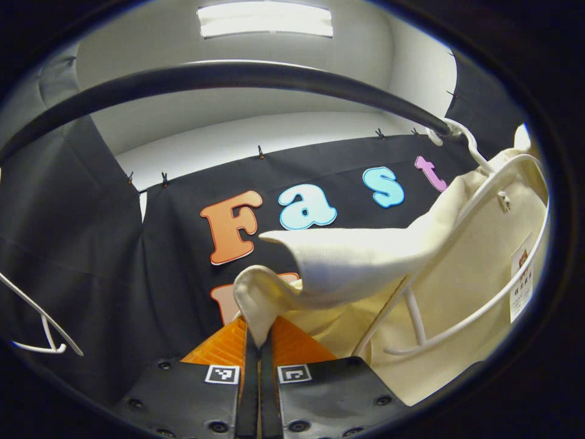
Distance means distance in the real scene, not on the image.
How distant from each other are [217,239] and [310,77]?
0.735 meters

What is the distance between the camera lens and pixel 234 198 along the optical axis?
2.675 ft

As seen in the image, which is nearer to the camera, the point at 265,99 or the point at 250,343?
the point at 250,343

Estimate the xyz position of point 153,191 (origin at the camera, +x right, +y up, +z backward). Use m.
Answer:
(-0.747, 0.182, -0.853)

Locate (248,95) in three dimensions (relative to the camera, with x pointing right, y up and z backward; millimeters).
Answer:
(-342, 1317, -1440)

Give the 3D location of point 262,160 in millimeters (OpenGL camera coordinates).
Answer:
(-144, 337, -933)

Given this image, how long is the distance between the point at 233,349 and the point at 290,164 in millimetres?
917

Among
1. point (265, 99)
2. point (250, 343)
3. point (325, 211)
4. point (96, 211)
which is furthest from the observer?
point (265, 99)

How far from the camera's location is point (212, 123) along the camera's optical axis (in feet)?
5.182

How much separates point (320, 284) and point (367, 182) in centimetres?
81.8

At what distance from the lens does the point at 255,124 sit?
170.5 cm

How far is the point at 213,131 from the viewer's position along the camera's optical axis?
1.554 m

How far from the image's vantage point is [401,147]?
0.868m

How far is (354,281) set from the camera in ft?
0.375

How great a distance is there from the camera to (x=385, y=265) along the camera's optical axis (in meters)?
0.120

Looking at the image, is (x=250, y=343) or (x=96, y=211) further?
(x=96, y=211)

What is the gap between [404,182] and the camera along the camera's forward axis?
0.790 meters

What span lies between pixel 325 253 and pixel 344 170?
2.736 ft

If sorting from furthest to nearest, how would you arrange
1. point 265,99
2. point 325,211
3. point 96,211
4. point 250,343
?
point 265,99 > point 325,211 > point 96,211 > point 250,343

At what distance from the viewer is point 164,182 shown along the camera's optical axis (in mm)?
882

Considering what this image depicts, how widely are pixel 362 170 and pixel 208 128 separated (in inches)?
60.23

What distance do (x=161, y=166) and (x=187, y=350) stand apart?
144.9 centimetres

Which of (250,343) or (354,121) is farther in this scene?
(354,121)
